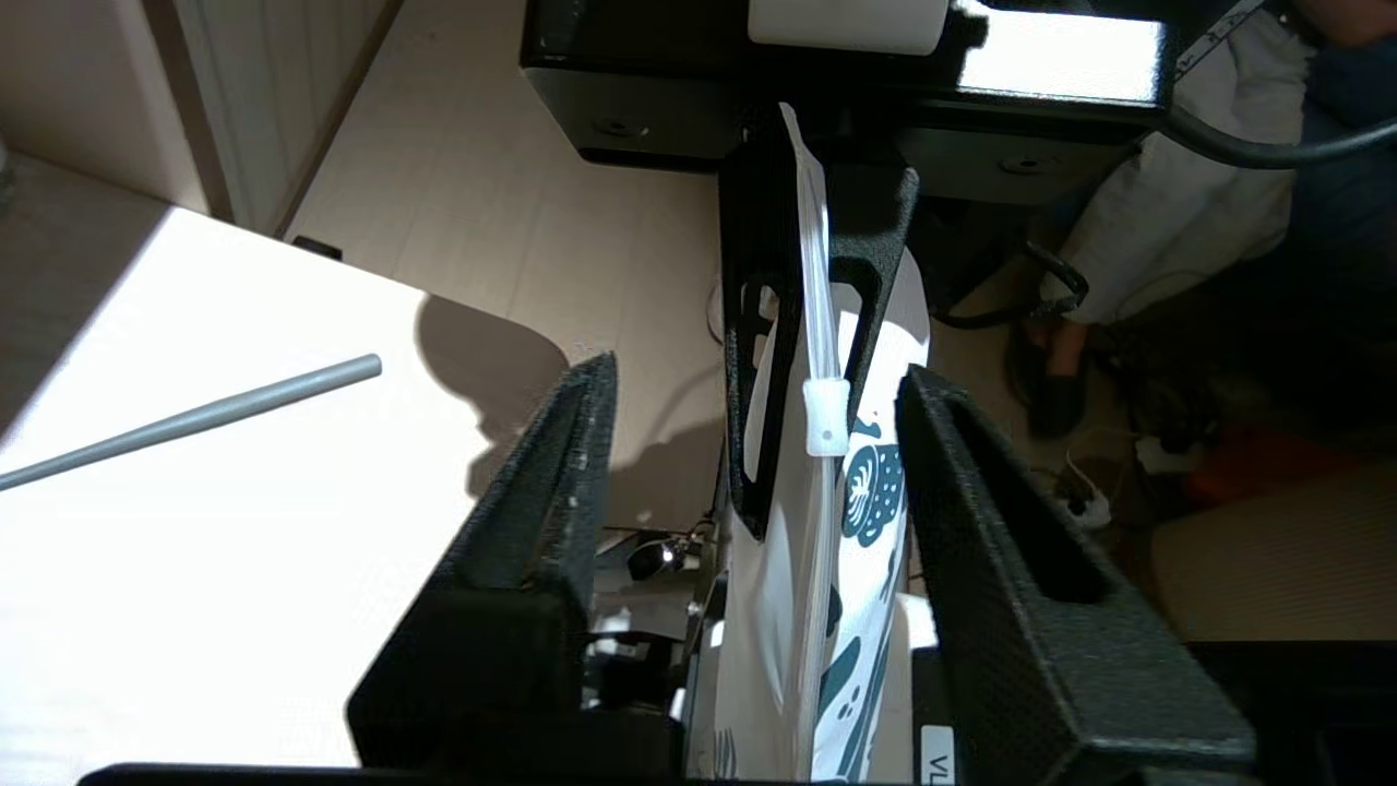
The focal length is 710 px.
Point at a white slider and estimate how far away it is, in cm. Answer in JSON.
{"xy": [827, 415], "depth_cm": 10.6}
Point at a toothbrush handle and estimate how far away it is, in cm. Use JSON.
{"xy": [198, 419], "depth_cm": 30.2}
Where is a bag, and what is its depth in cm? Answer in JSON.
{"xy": [862, 569], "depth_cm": 16.0}
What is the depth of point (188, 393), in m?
0.31
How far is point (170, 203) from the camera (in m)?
0.34
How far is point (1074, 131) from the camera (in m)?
0.12
